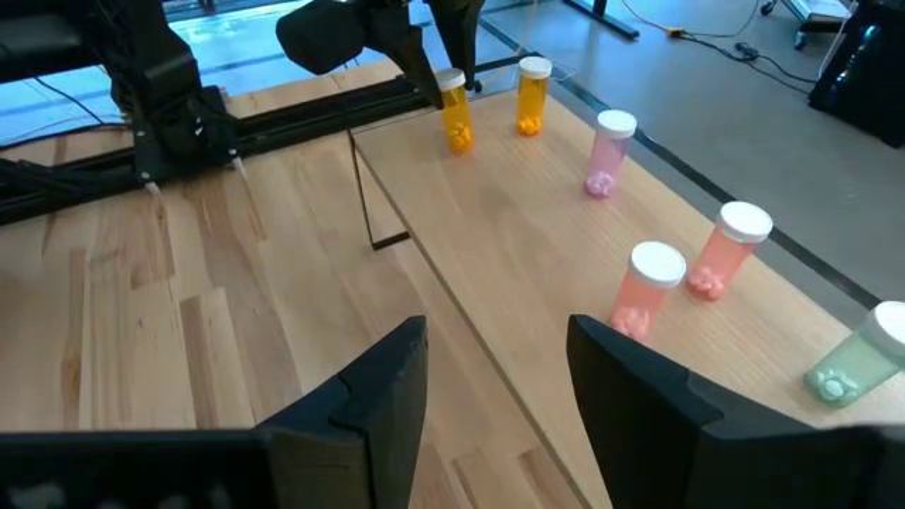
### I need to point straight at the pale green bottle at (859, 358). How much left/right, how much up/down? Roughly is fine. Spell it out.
eighteen centimetres to the right; seven centimetres down

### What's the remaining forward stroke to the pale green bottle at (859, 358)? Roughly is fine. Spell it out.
nine centimetres

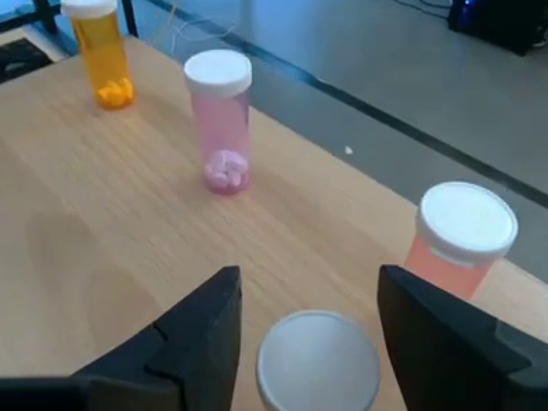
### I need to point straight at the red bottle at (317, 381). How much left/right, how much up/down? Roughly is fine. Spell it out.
zero centimetres to the left; one centimetre down

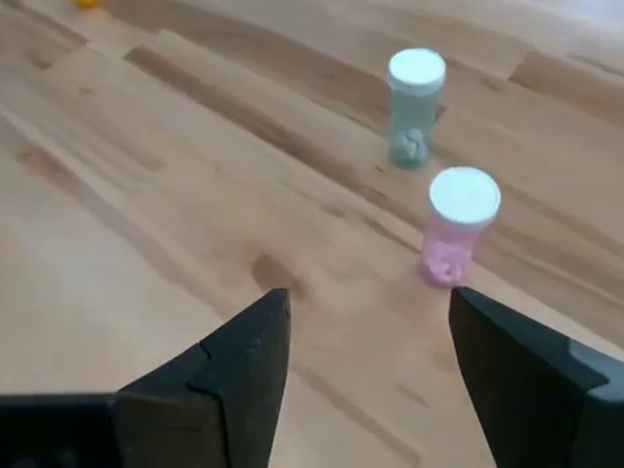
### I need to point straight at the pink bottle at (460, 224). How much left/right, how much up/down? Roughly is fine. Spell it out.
three centimetres to the right; zero centimetres up

